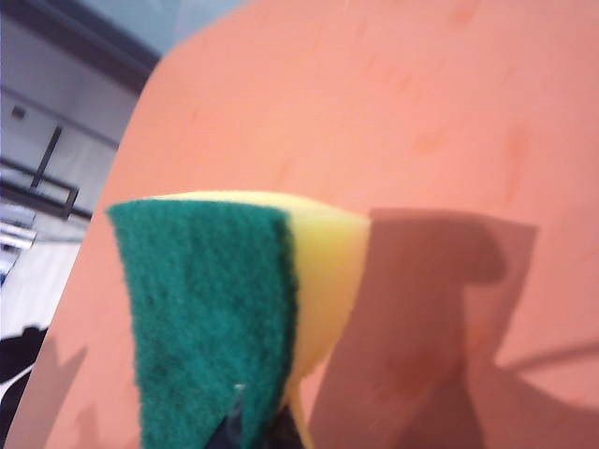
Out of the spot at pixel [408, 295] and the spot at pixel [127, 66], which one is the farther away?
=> spot at pixel [127, 66]
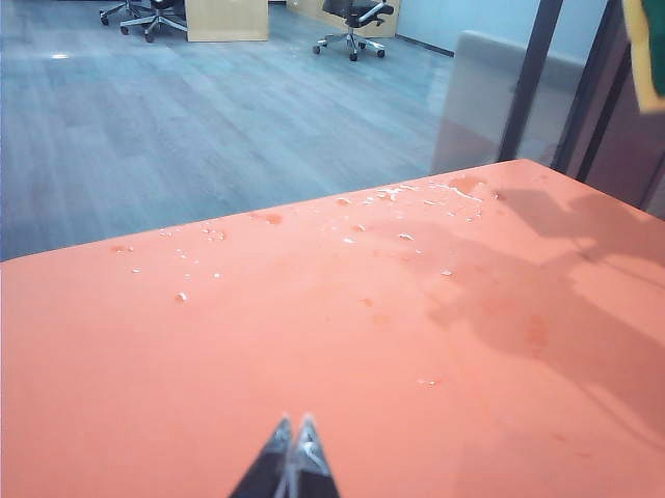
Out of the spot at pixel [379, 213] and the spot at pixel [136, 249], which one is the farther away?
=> spot at pixel [379, 213]
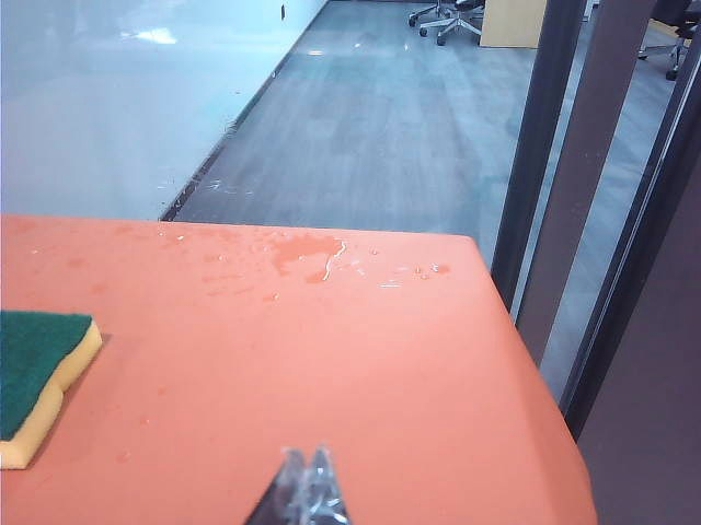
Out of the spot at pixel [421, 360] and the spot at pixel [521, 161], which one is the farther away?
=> spot at pixel [521, 161]
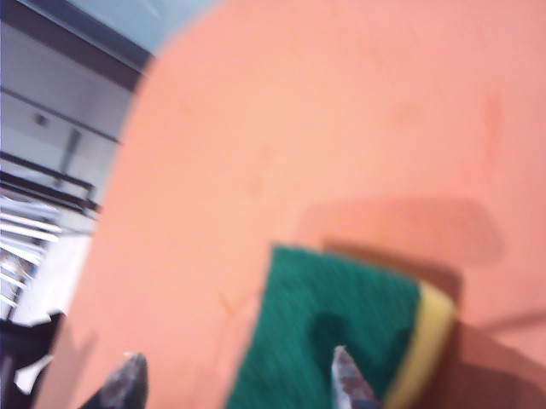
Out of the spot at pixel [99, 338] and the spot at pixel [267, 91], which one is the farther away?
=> spot at pixel [99, 338]
